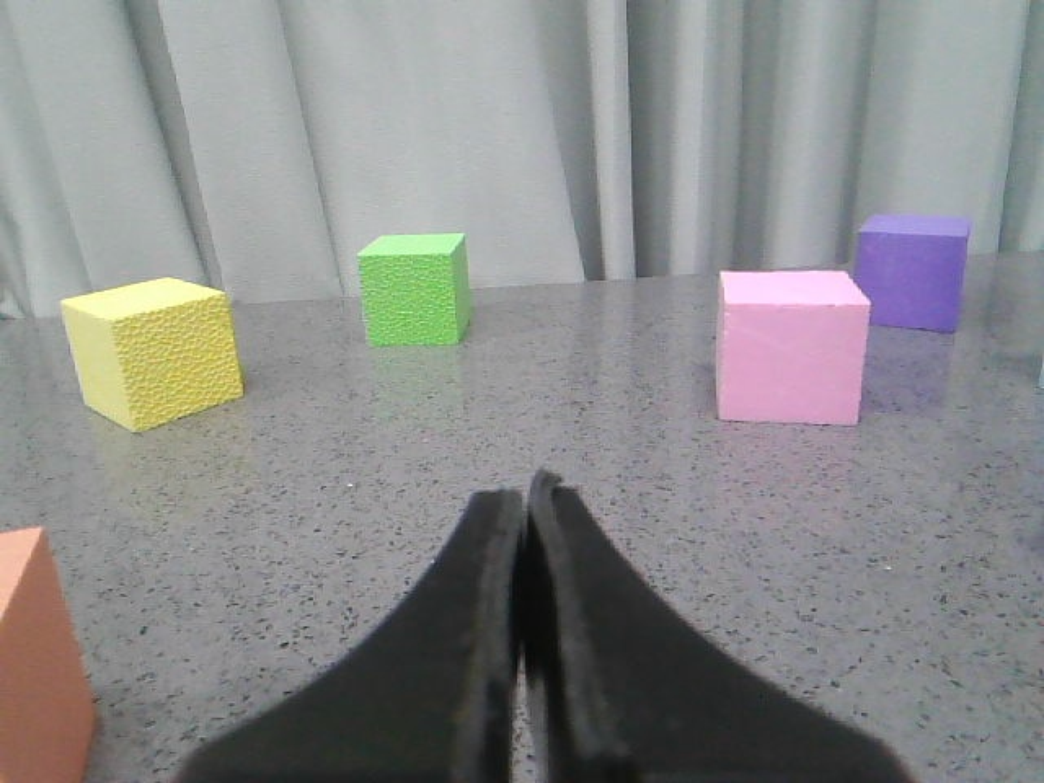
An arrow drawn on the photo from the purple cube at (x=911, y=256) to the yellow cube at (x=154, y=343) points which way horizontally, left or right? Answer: left
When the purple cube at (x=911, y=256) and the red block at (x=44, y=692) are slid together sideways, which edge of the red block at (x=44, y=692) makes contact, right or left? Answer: right
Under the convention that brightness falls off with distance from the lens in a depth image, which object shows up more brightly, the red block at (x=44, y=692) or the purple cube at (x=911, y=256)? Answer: the red block
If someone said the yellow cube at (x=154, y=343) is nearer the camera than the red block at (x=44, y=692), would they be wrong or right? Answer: wrong
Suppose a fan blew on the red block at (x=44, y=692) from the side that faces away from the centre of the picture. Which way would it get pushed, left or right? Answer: right
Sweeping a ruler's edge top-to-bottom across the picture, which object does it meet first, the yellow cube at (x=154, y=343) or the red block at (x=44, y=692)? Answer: the yellow cube
